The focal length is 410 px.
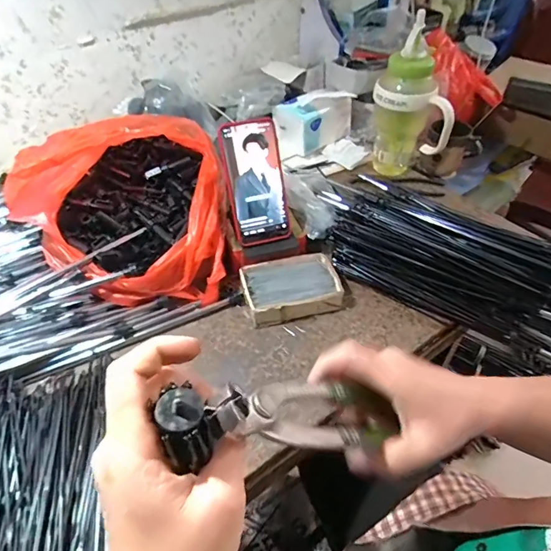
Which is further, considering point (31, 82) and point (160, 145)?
point (31, 82)

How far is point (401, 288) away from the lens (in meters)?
0.58

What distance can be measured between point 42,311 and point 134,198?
0.670ft

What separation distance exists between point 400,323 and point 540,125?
26.52 inches

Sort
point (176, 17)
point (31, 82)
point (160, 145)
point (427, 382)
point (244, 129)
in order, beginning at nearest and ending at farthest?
point (427, 382) < point (244, 129) < point (160, 145) < point (31, 82) < point (176, 17)

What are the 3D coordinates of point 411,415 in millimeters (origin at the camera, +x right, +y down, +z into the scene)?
(91, 94, 276)

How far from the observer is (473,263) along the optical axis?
1.824ft

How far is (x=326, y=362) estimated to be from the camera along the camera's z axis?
0.923ft

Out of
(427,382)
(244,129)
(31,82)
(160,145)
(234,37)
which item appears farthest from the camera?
(234,37)

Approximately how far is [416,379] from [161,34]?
0.77 m

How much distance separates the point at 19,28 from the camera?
626mm

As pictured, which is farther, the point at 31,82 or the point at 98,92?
the point at 98,92

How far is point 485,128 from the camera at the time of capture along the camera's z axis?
3.160 ft

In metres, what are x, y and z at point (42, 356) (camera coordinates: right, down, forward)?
(-0.283, 0.098, 0.497)

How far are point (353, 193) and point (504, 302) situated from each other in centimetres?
28.3

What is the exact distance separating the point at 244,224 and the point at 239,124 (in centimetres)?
13.3

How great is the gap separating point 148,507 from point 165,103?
2.351 feet

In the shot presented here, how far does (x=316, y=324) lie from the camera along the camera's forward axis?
0.56 meters

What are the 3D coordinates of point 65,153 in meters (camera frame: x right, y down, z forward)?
(-0.252, -0.146, 0.491)

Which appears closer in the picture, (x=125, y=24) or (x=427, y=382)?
(x=427, y=382)

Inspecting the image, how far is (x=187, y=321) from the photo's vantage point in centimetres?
56.5

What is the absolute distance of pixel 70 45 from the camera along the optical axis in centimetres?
68.6

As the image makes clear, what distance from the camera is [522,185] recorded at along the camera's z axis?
48.14 inches
